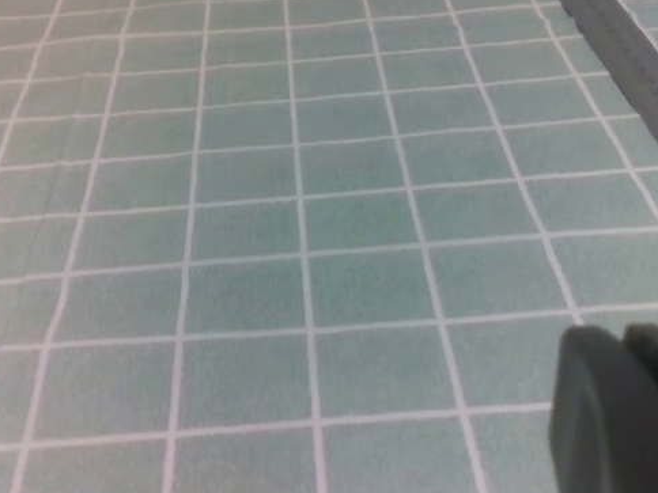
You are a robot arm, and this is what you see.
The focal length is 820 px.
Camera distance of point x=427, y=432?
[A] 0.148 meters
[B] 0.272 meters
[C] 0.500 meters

B

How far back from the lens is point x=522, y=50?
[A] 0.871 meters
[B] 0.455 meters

B

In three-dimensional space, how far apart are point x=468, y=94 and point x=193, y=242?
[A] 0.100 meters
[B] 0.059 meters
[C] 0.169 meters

C

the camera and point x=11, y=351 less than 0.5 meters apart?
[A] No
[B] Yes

B

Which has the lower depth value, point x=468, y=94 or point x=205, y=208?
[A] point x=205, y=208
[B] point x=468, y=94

A

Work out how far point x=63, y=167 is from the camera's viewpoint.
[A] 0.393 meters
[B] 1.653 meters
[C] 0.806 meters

A

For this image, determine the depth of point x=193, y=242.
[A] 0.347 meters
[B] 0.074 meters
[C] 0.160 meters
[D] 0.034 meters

A

